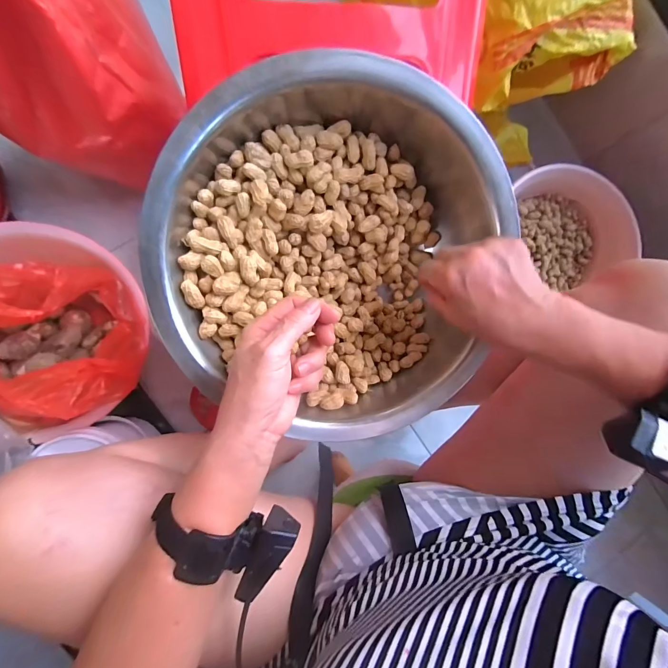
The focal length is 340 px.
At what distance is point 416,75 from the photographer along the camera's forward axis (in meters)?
0.288

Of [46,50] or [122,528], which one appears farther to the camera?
[46,50]

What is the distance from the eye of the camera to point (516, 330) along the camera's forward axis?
267 millimetres

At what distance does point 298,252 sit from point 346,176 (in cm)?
8.9

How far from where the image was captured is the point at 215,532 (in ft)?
0.825

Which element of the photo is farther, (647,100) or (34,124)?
(647,100)

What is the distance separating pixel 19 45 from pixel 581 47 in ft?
2.362

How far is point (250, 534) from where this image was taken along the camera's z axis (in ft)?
0.897

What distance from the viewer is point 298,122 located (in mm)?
341

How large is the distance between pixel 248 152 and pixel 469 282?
232 millimetres

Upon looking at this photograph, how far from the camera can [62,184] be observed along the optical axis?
0.717 metres

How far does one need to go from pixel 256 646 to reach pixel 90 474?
228mm

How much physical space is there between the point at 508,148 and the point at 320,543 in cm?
78.4

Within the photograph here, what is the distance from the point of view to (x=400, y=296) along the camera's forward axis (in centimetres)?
43.0

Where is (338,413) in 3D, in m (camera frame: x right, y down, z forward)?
(0.005, 0.086, 0.368)

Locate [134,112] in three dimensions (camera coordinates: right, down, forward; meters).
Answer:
(-0.278, -0.310, 0.476)

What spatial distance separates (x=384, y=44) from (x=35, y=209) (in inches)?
28.10

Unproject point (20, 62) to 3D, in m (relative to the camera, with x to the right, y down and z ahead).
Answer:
(-0.345, -0.300, 0.375)

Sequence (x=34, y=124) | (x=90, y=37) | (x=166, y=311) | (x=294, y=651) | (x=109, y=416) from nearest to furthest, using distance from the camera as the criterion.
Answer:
1. (x=166, y=311)
2. (x=294, y=651)
3. (x=90, y=37)
4. (x=34, y=124)
5. (x=109, y=416)

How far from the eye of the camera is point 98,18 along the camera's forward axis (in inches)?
15.65

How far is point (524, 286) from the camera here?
0.897 feet

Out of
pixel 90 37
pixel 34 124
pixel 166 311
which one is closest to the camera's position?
pixel 166 311

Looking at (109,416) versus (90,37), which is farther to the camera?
(109,416)
